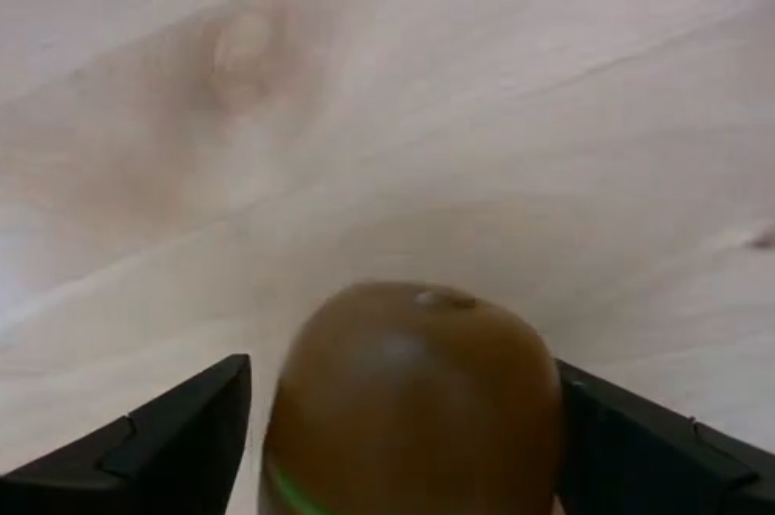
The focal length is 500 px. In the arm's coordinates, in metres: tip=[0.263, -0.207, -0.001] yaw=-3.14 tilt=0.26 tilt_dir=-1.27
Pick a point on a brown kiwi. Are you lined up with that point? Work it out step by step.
Brown kiwi: pixel (412, 419)
Spot straight below the gripper: (377, 372)
Error right in the image ≈ 0.005 m
Error up in the image ≈ 0.002 m
Image right, in the arm's axes = (cos(yaw), sin(yaw)) = (cos(-3.14), sin(-3.14)) = (-1.000, -0.002)
Image up, in the arm's axes = (-sin(yaw), cos(yaw)) = (0.002, -1.000)
Move = error right × image right + error up × image up = 0.005 × (-1.000, -0.002) + 0.002 × (0.002, -1.000) = (-0.005, -0.002) m
New position = tip + move = (0.263, -0.207) + (-0.005, -0.002) = (0.258, -0.209) m
Length of the move = √((-0.005)² + (-0.002)²) = 0.005 m
Lined up (within 0.02 m)? 0.005 < 0.02, so yes
